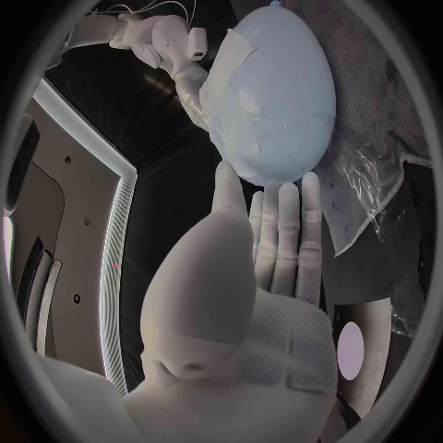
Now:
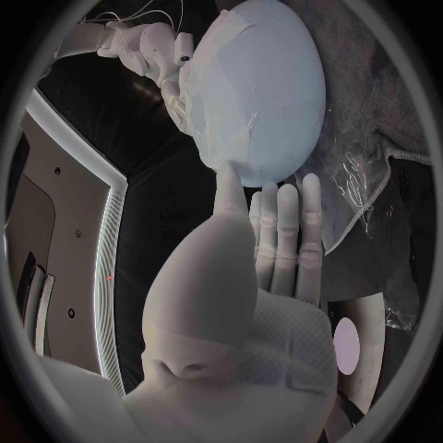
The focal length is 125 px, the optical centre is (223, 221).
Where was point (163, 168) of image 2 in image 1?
[174, 160]
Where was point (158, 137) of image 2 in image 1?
[169, 130]
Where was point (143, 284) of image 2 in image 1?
[150, 274]
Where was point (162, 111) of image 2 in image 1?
[174, 103]
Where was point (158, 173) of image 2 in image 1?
[168, 165]
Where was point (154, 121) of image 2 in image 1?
[165, 114]
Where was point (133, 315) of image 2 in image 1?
[138, 304]
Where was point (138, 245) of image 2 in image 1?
[147, 235]
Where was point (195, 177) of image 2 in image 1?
[205, 171]
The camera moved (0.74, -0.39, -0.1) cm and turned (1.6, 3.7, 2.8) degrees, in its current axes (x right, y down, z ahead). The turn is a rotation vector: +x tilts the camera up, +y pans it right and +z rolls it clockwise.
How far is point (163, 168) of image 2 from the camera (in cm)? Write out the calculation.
Match in image 1: (174, 160)
Lens distortion: too large to triangulate
Depth by eye ≈ 119.4 cm
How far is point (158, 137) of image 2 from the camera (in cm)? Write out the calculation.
Match in image 1: (169, 130)
Lens distortion: too large to triangulate
Depth by eye ≈ 126.4 cm
